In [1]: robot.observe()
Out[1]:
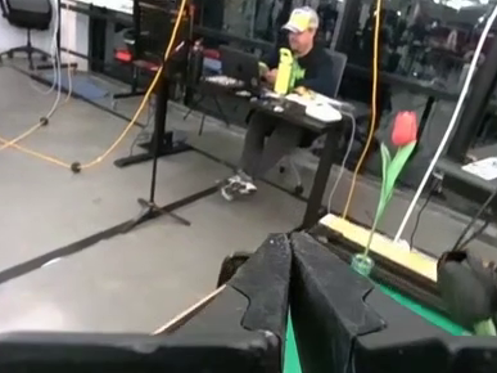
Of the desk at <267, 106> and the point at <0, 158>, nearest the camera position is the desk at <267, 106>.
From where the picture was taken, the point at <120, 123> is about 3.61m away.
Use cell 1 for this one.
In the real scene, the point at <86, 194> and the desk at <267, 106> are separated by 1.21m, point to point.
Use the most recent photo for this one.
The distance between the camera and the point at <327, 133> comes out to 2.16m.
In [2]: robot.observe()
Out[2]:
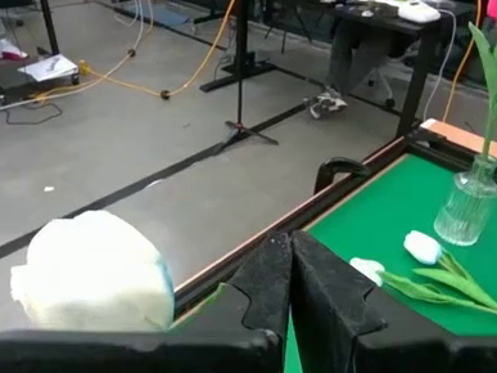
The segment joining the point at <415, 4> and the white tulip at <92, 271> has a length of 2.27m.
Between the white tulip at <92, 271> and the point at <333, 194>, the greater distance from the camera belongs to the point at <333, 194>.
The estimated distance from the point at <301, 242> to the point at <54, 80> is 3.08m.
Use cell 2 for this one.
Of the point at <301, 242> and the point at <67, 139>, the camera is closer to the point at <301, 242>.
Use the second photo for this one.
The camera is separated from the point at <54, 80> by 2.78m.
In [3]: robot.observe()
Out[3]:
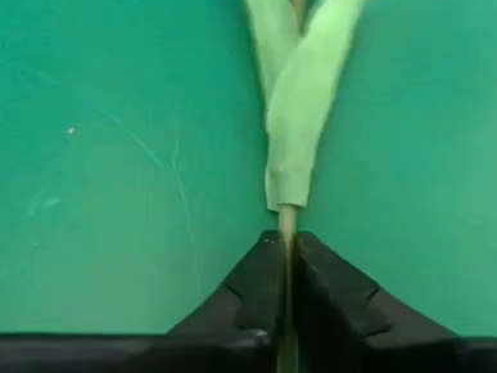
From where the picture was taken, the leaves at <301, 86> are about 0.11m away.
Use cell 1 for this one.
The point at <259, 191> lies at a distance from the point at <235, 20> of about 1.82m.
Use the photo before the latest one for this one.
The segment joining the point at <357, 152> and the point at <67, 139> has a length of 1.64m.
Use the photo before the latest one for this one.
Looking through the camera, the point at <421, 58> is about 2.05m away.
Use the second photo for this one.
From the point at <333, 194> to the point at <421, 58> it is 1.72m.
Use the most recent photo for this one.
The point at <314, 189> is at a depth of 0.11m.
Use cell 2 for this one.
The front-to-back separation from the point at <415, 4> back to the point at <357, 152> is 0.33m.
